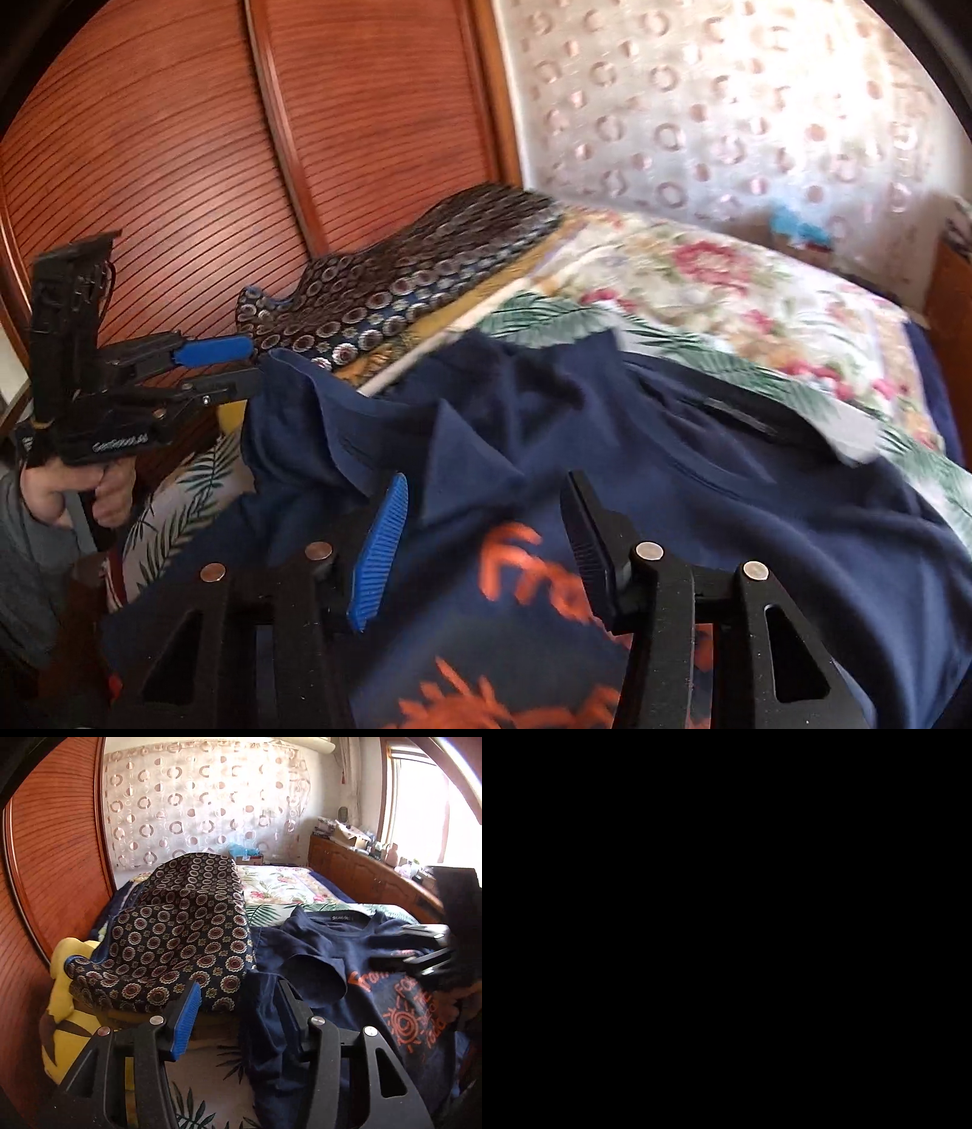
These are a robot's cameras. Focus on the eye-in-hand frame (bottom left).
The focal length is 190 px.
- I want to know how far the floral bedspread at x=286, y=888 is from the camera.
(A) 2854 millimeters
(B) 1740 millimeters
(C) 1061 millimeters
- C
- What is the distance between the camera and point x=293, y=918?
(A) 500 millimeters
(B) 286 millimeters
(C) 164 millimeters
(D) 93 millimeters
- B
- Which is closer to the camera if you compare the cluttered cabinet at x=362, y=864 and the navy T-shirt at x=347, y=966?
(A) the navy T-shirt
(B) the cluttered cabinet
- A
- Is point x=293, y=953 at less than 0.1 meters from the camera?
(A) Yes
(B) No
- B
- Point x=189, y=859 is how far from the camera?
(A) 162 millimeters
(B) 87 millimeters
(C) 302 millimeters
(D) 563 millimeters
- C
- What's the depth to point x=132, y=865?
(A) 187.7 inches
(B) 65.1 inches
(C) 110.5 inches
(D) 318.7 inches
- B
